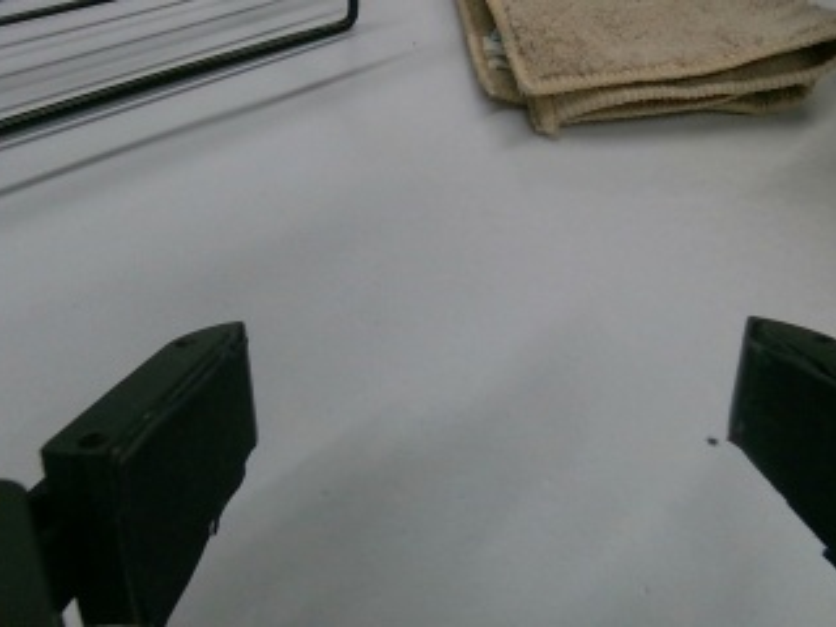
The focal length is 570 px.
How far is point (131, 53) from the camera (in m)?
0.205
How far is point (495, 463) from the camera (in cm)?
13.0
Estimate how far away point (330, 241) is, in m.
0.164
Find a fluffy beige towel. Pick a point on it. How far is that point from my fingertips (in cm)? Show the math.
Where the fingertips would meet: at (485, 346), depth ≈ 11.2 cm
Fluffy beige towel: at (589, 58), depth ≈ 20.2 cm
Ahead = object depth - fingertip depth = 20.2 - 11.2 = 9.0 cm
Right of the fingertips ≈ 4.6 cm
Down from the fingertips ≈ -9.8 cm
Total distance = √(ahead² + right² + down²) = √(9.0² + 4.6² + (-9.8)²) = 14.1 cm
